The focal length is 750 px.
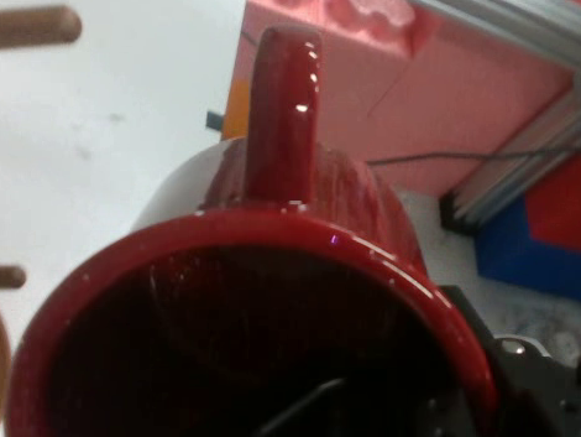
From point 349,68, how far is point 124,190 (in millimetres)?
719

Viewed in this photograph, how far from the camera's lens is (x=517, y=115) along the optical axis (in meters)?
1.225

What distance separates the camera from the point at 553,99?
1184mm

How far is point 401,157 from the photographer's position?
1350 mm

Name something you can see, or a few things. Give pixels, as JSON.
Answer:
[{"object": "red mug", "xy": [272, 315]}]

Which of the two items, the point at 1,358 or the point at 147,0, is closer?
the point at 1,358

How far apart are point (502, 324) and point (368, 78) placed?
20.99 inches

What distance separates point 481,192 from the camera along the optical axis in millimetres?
1344

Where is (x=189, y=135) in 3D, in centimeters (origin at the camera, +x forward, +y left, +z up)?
(55.2, 7.4, 6.1)

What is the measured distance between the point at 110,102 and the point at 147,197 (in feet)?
0.267

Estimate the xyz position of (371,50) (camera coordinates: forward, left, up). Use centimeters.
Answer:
(112.3, -12.3, 25.5)

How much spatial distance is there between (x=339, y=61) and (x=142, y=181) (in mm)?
695

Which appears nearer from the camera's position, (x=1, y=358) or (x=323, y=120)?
(x=1, y=358)

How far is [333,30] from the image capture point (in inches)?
43.31

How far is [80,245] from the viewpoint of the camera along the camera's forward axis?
47.6cm

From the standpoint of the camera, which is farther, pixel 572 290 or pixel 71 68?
pixel 572 290

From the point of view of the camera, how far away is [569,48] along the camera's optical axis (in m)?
1.026

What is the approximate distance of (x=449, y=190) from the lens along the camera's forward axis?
143.2cm
